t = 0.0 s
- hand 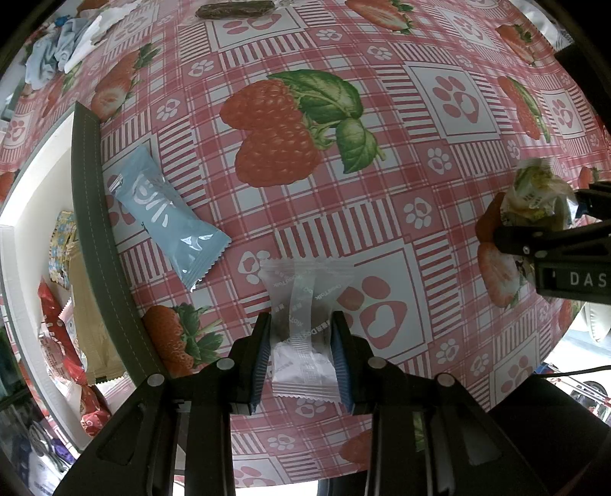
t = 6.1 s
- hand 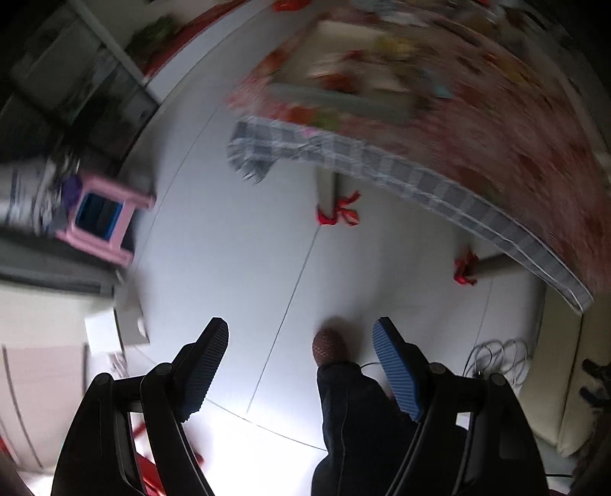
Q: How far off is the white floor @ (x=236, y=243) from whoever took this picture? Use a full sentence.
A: Looking through the camera, the white floor @ (x=236, y=243) is about 865 mm away.
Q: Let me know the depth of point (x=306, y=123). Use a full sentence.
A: From where the picture was taken, point (x=306, y=123) is about 289 mm away.
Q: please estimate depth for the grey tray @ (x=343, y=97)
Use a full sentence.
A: The depth of the grey tray @ (x=343, y=97) is 257 mm.
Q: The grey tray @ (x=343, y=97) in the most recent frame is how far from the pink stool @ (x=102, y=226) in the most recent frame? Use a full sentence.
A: The pink stool @ (x=102, y=226) in the most recent frame and the grey tray @ (x=343, y=97) in the most recent frame are 1235 mm apart.
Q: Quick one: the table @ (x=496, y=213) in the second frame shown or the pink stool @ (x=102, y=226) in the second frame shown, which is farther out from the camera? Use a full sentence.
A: Looking at the pink stool @ (x=102, y=226) in the second frame shown and the table @ (x=496, y=213) in the second frame shown, the one further back is the pink stool.
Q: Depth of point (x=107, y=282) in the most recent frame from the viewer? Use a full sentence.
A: The photo places point (x=107, y=282) in the most recent frame at a depth of 828 mm.
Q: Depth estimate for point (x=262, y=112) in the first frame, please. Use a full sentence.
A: The camera is separated from point (x=262, y=112) in the first frame by 125 mm.
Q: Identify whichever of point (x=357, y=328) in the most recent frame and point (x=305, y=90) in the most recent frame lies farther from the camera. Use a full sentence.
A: For point (x=357, y=328) in the most recent frame versus point (x=305, y=90) in the most recent frame, the deeper object is point (x=357, y=328) in the most recent frame.
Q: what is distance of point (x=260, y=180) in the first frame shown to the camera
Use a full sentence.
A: Along the camera's viewing axis, point (x=260, y=180) in the first frame shown is 128 mm out.
